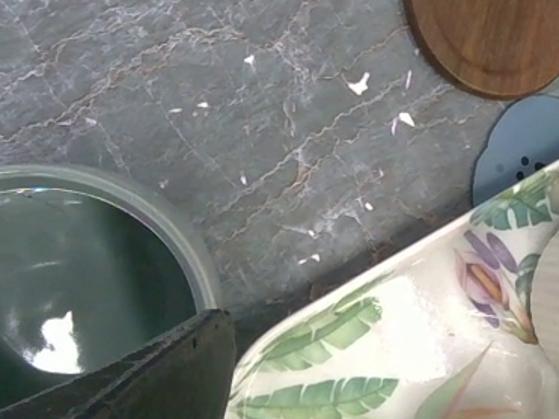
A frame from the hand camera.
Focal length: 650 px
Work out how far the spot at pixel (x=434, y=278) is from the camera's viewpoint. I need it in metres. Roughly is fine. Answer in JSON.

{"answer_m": 0.28}

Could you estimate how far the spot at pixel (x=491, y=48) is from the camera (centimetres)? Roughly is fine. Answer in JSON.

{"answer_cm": 29}

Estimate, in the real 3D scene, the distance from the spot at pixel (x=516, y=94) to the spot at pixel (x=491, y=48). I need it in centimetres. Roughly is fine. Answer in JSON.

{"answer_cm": 2}

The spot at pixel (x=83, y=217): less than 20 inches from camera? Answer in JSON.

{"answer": true}

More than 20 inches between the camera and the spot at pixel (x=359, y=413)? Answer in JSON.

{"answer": false}

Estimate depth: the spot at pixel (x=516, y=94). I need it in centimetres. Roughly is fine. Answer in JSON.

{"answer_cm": 29}

